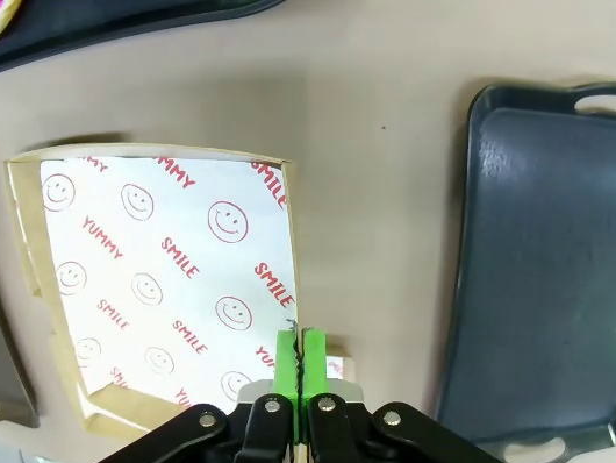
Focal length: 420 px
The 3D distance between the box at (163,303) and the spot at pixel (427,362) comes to 25.5 cm.
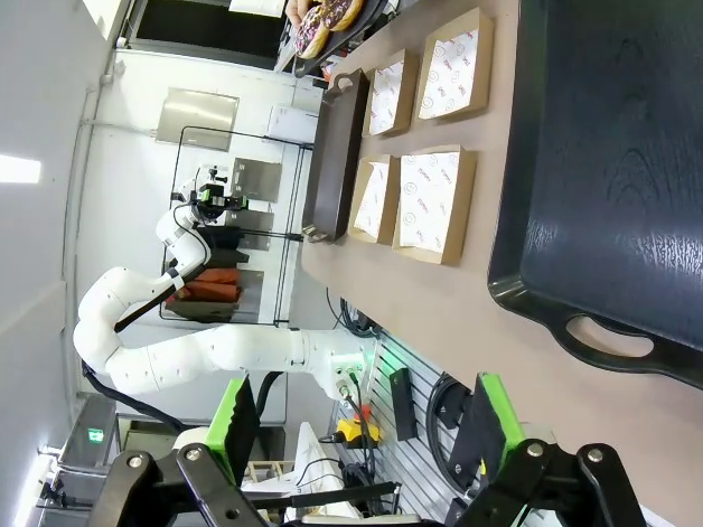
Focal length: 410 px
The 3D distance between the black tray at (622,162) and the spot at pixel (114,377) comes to 103.9 cm.
